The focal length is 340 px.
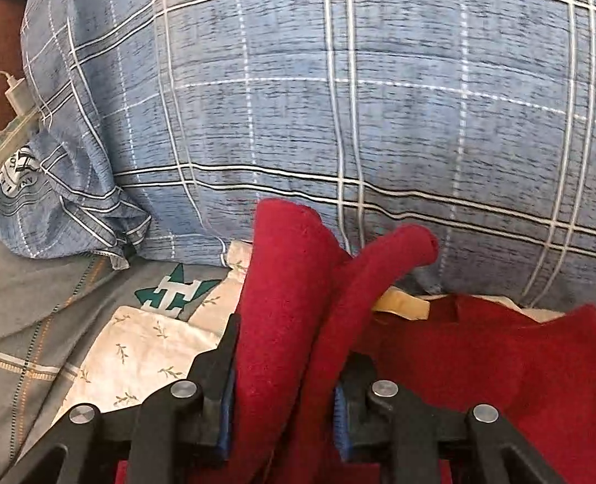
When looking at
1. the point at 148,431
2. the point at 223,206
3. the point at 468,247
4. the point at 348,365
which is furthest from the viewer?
the point at 223,206

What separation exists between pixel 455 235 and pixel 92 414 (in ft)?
0.747

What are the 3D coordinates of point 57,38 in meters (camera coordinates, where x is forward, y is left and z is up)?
(0.263, 0.272, 0.233)

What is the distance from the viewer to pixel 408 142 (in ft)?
0.666

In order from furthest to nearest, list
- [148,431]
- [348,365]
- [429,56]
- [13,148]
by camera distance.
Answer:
1. [13,148]
2. [429,56]
3. [348,365]
4. [148,431]

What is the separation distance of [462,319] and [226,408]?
7.86 inches

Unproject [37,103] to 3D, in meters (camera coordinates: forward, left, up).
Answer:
(0.321, 0.338, 0.180)

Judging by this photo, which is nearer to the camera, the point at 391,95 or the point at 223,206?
the point at 391,95

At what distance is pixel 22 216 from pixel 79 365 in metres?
0.183

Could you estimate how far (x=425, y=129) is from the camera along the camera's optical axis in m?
0.194

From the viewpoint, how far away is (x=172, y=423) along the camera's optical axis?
64 mm

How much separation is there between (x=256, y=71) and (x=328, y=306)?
188 millimetres

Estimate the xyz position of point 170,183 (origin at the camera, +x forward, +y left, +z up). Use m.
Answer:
(0.302, 0.120, 0.055)

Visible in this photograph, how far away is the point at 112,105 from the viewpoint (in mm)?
295

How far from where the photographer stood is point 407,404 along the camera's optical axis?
0.239 ft

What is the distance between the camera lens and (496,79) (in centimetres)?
16.2

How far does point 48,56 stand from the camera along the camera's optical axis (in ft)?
0.914

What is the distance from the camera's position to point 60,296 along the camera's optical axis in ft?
0.997

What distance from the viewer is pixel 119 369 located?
0.873 feet

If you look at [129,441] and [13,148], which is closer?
[129,441]

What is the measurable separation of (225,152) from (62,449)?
0.240 m

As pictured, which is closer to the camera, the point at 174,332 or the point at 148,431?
the point at 148,431

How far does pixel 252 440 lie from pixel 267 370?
1.9 centimetres
